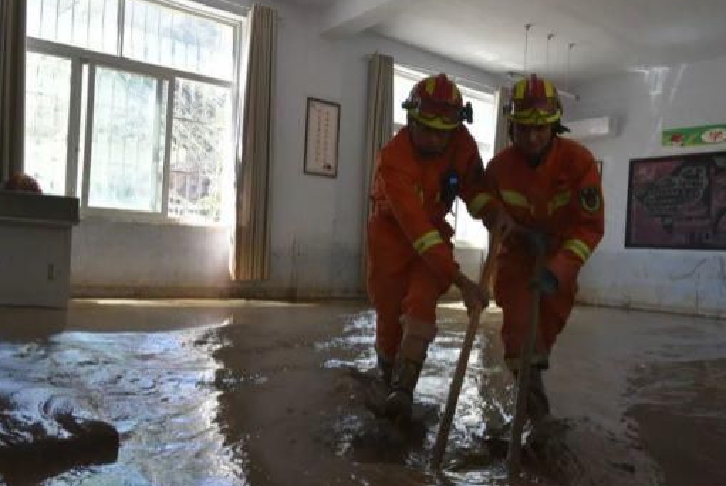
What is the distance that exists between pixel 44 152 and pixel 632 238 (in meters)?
7.08

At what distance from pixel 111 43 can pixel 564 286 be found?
5.46 m

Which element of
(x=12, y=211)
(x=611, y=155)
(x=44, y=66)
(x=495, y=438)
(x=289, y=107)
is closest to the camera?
(x=495, y=438)

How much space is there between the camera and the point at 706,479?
63.9 inches

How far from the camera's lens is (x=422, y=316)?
2.03 meters

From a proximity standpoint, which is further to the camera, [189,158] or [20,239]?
[189,158]

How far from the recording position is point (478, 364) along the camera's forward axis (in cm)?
315

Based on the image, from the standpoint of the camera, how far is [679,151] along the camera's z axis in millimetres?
8103

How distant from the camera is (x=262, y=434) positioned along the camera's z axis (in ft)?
5.78

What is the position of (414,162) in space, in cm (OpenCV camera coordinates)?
(17, -27, 213)

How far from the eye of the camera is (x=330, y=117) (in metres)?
7.48

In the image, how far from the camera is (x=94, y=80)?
6.05m

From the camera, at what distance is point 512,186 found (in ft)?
7.24

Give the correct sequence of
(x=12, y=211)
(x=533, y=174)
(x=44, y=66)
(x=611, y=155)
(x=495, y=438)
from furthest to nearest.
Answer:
(x=611, y=155) > (x=44, y=66) > (x=12, y=211) > (x=533, y=174) > (x=495, y=438)

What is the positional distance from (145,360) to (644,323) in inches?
203

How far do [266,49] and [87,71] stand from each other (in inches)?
68.3

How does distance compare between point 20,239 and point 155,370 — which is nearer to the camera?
point 155,370

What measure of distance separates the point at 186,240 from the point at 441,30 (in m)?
3.79

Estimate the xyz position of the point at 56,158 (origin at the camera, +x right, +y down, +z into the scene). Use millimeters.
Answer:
(-2742, -753, 5949)

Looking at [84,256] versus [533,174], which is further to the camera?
[84,256]

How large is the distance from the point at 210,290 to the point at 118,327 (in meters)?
2.90

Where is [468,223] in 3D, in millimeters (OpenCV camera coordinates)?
(1516, -274, 9169)

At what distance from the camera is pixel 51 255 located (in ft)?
14.5
